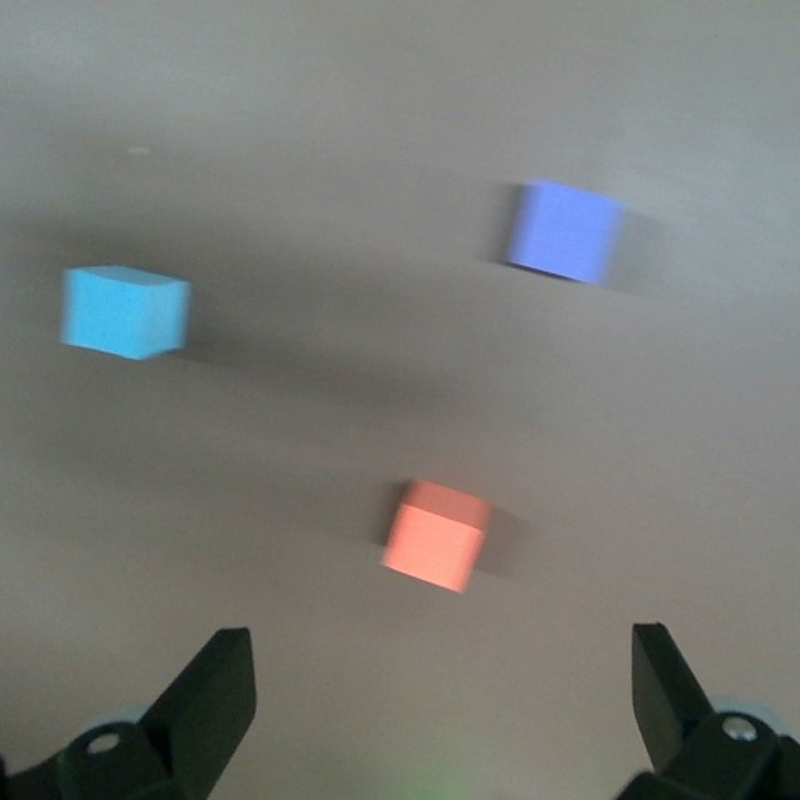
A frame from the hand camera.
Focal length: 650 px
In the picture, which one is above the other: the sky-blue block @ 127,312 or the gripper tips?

the sky-blue block @ 127,312

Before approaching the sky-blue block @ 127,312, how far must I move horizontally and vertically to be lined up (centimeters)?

left 26.6, up 9.0

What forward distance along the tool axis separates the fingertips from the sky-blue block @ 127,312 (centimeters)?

35.2

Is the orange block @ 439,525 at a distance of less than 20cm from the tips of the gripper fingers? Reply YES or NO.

NO

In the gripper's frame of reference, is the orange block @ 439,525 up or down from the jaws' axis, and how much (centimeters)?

down 8.1

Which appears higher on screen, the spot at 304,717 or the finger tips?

the finger tips

